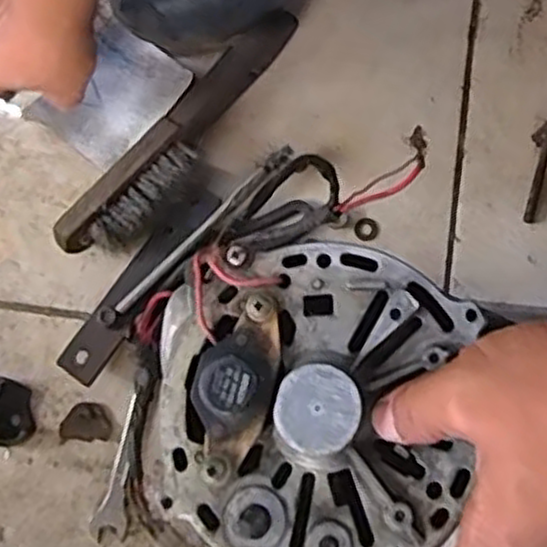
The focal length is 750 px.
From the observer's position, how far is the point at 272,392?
1.049ft

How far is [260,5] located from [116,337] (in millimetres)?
264

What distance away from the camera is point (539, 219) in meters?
0.55

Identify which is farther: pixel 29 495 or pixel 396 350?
pixel 29 495

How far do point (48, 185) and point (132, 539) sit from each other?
0.26 m

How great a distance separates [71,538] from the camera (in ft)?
1.82

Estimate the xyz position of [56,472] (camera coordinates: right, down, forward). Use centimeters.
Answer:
(-14.7, 13.3, 55.9)

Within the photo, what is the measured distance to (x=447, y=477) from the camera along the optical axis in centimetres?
30.7

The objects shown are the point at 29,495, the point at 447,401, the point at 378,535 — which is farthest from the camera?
the point at 29,495

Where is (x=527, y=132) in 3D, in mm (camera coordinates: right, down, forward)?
(197, -109, 561)

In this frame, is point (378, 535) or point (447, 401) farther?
point (378, 535)

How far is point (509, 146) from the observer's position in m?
0.56

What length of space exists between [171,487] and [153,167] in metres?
0.28

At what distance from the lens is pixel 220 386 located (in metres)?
0.31

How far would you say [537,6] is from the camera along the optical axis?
0.57 meters

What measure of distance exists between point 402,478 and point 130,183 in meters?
0.32

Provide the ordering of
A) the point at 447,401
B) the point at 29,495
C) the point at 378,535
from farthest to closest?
1. the point at 29,495
2. the point at 378,535
3. the point at 447,401

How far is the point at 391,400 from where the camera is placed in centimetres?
30.4

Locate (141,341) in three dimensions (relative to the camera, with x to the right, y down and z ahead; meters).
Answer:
(-0.090, 0.044, 0.542)

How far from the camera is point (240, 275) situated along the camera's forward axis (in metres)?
0.33

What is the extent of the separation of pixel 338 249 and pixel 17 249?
13.07 inches

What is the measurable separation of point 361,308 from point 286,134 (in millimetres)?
282

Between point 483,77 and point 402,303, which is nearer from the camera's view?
point 402,303
